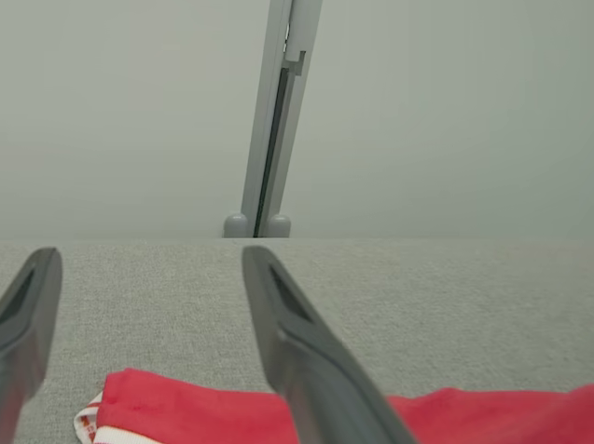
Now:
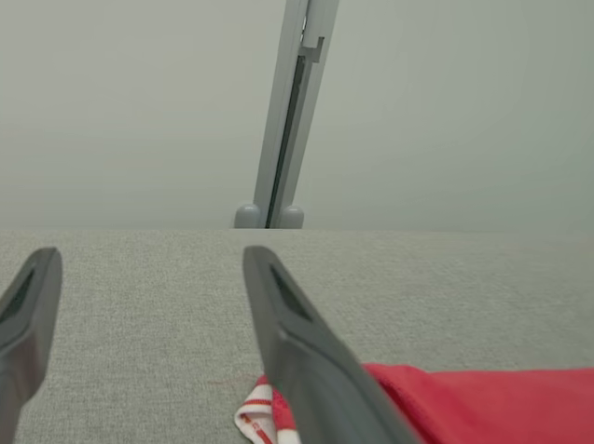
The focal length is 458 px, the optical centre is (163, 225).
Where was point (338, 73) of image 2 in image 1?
[321, 85]
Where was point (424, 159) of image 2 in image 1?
[407, 167]
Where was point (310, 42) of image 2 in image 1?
[293, 55]
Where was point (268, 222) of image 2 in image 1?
[256, 231]
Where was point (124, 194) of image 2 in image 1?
[114, 205]
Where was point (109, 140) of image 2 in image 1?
[99, 152]
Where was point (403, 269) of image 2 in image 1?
[380, 275]
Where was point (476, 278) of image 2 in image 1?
[450, 283]
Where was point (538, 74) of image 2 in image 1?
[514, 84]
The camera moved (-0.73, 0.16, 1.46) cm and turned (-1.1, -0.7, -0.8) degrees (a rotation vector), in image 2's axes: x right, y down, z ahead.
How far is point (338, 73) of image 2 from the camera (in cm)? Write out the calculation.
Same point in image 1: (321, 85)
Lens distortion: small
Corrected for the turn = (321, 85) rotated by (1.1, 0.7, 0.8) degrees = (330, 77)
Disparity in x = 330 − 338 = -8 px, too small to triangulate
Depth by eye ≈ 67.0 cm
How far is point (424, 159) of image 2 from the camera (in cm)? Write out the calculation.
Same point in image 1: (407, 167)
Lens distortion: small
Corrected for the turn = (407, 167) rotated by (1.1, 0.7, 0.8) degrees = (416, 161)
Disparity in x = 416 − 424 = -8 px, too small to triangulate
Depth by eye ≈ 74.4 cm
